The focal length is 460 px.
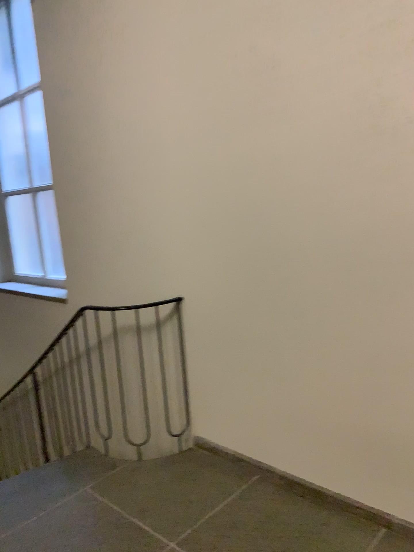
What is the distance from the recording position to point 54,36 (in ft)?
10.4

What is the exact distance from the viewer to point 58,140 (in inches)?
131

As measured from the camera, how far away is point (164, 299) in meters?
2.77

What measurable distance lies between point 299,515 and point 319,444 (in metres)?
0.32

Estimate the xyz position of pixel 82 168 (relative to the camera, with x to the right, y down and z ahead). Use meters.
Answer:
(-0.86, -0.71, 3.18)

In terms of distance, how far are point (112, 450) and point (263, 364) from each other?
1.80 meters

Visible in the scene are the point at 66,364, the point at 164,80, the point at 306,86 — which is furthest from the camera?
the point at 66,364

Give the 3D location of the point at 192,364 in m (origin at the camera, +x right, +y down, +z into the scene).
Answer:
(-0.08, 0.56, 2.71)

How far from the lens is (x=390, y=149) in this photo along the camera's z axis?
171 cm

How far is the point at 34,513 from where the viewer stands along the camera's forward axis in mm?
2242

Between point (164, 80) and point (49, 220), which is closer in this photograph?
point (164, 80)

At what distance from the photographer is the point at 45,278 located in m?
4.28

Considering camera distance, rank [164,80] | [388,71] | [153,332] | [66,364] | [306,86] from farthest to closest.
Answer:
[66,364] → [153,332] → [164,80] → [306,86] → [388,71]

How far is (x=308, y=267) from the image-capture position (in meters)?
2.06

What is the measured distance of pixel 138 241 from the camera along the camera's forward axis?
287 cm

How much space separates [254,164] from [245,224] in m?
0.29

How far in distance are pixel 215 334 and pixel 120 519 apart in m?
1.01

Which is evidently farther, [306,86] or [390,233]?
[306,86]

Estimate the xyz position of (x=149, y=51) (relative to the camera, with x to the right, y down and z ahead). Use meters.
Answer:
(-0.32, -1.21, 2.53)

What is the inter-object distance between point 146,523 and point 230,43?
2262 millimetres

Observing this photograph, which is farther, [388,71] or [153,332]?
[153,332]

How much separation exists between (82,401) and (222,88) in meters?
2.57

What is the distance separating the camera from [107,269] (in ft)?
10.3
